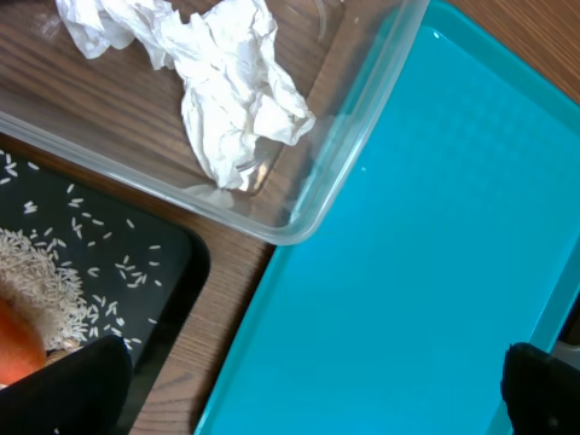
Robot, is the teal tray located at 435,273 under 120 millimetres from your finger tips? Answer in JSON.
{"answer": false}
